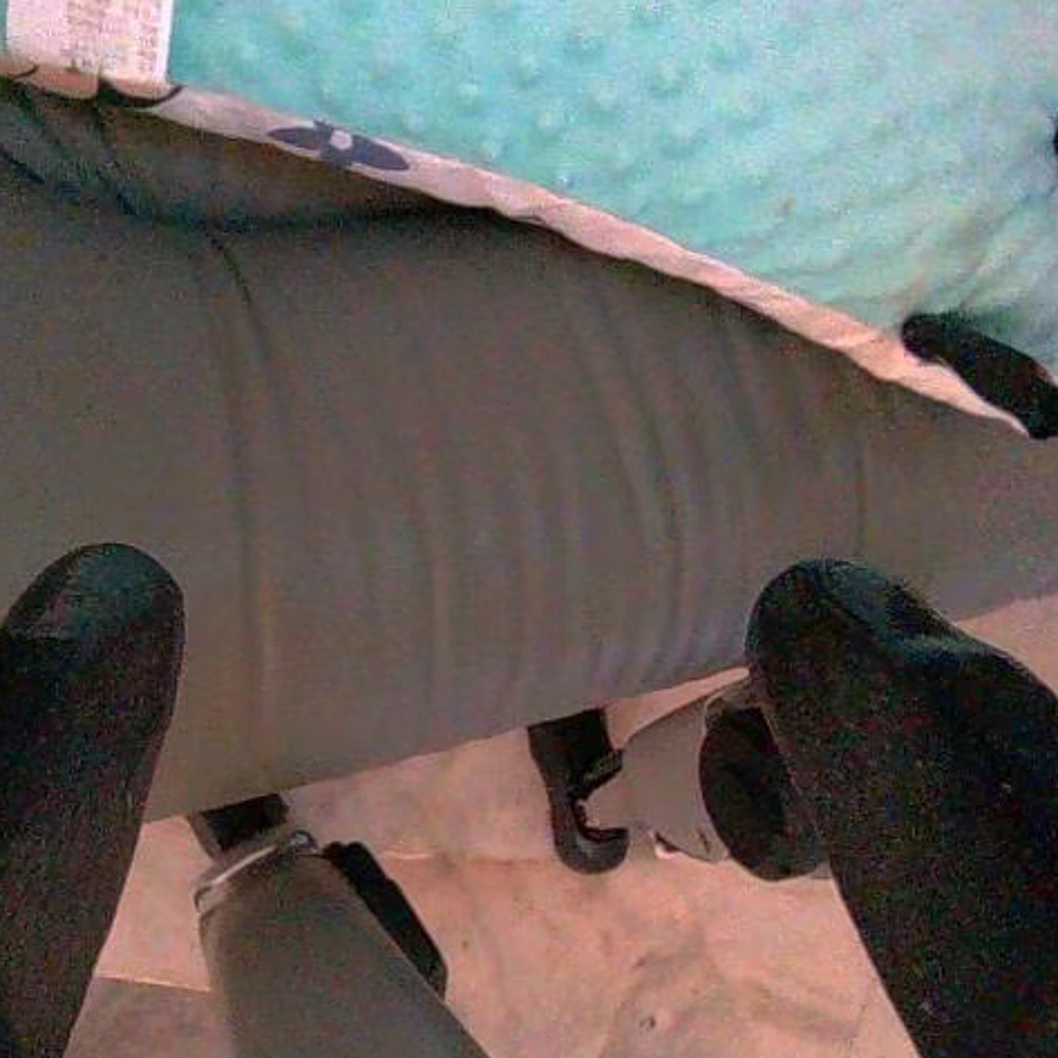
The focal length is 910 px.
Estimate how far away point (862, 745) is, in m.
0.080
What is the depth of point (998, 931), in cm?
6.3
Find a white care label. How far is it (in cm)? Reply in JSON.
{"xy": [117, 39], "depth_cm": 26.3}
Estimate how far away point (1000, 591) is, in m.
0.427
